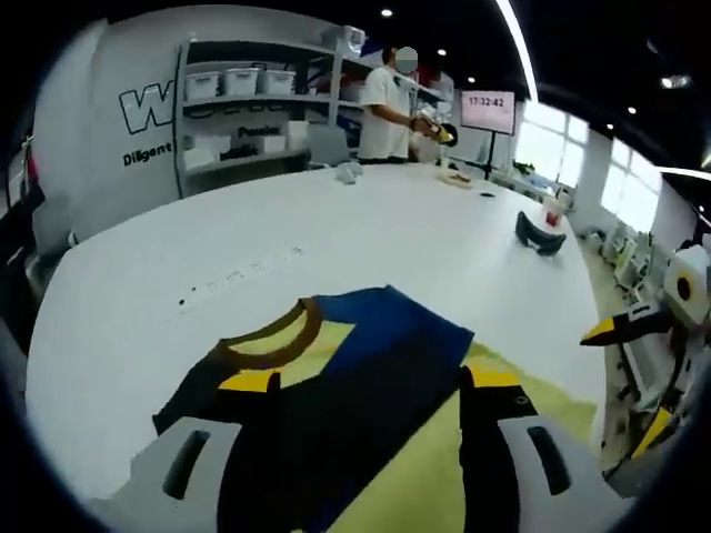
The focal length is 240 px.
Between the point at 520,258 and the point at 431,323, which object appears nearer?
the point at 431,323

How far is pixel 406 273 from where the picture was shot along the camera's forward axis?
390mm

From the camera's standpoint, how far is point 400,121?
1216mm

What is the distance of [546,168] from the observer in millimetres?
3639

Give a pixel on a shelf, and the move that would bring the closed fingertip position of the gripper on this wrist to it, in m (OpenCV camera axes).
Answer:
(239,117), offset (-1.295, -1.646, 1.780)

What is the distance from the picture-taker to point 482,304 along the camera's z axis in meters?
0.338

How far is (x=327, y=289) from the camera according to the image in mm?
337

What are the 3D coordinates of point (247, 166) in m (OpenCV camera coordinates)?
(-1.206, -1.066, 2.137)

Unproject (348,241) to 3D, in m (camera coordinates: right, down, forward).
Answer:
(-0.025, -0.049, 0.463)

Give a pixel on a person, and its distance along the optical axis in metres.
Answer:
[387,111], 1.193 metres

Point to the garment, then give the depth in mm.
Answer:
[367, 366], 229 mm

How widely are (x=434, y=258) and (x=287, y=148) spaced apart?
214.0 centimetres

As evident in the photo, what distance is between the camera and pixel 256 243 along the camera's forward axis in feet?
1.393

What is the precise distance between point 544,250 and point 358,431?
0.660 metres

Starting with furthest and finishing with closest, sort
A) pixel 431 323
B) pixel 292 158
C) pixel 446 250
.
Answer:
1. pixel 292 158
2. pixel 446 250
3. pixel 431 323

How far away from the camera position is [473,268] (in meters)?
0.430

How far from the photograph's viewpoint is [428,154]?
207.9 centimetres

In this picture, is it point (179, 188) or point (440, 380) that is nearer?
point (440, 380)

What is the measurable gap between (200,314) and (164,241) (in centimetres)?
29.8

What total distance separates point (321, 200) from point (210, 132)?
83.80 inches
